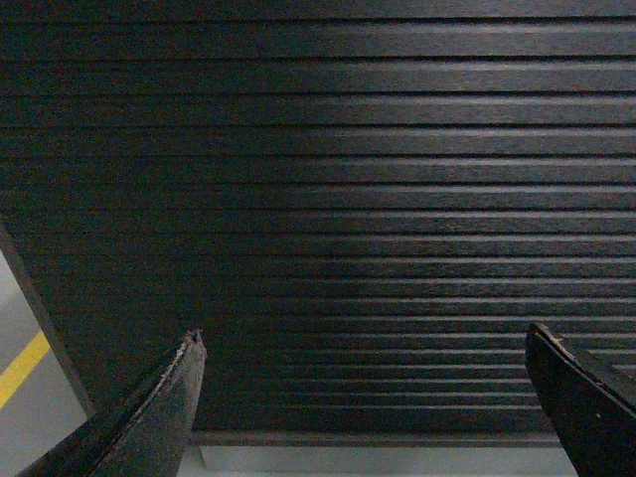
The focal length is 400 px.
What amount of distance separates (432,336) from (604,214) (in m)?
0.19

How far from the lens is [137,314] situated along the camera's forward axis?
389mm

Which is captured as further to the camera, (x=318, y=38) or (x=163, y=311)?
(x=163, y=311)

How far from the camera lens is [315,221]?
1.108 feet

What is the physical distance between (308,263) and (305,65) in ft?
0.55

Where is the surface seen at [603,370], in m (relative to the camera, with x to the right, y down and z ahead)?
(0.054, 0.025, 0.078)

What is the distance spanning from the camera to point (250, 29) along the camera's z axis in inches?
10.45

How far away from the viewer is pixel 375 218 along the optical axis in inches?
13.21

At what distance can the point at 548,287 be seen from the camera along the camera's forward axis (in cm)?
36.9

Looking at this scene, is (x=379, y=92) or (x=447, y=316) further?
(x=447, y=316)

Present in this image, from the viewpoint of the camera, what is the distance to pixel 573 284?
36.6cm

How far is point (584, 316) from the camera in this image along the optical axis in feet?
1.26

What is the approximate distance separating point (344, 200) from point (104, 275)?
0.23 m

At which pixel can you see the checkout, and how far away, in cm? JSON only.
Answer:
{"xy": [328, 200], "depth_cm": 32.6}

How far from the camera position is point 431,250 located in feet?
1.16

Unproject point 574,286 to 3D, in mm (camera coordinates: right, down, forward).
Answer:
(229, 38, 367)

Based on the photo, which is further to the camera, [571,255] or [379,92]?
[571,255]

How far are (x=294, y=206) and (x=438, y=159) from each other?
12.1 centimetres
